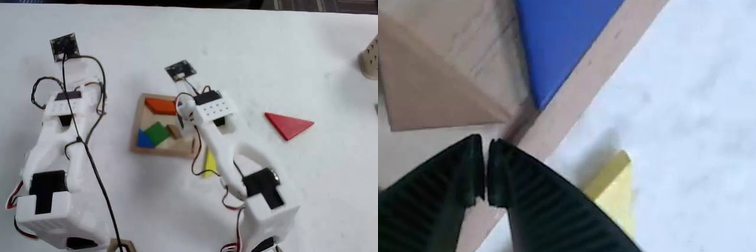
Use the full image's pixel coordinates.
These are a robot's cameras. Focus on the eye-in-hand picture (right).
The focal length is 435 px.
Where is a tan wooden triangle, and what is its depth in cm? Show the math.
Location: (427, 80)
Edge pixels: (390, 126), (445, 60)
Span in the image = sqrt((445 - 390)^2 + (126 - 60)^2) = 86 px
True span ≈ 2.5 cm
Distance from the camera = focal length * true span / span in the image = 435 * 2.5 / 86 = 12.6 cm
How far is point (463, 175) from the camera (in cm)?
11.1
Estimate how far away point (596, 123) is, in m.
0.133
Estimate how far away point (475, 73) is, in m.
0.129
